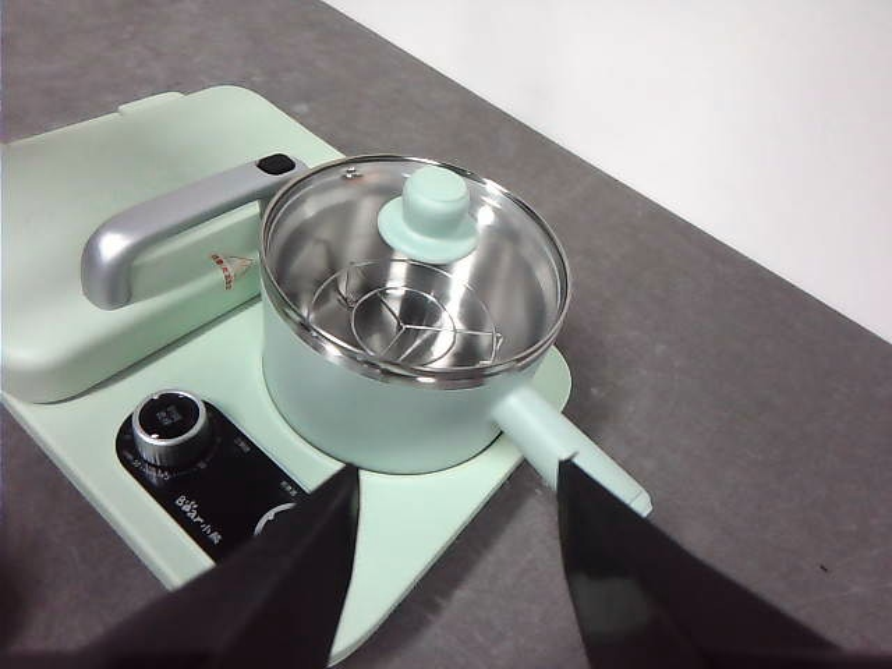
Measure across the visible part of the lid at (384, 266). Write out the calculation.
Actual size ≈ 15.1 cm
Edge pixels: (261, 251), (568, 290)
Size in pixels = √((568 - 261)² + (290 - 251)²) = 309 px
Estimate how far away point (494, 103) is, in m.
0.738
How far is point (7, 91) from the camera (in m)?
0.544
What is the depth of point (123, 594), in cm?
31.5
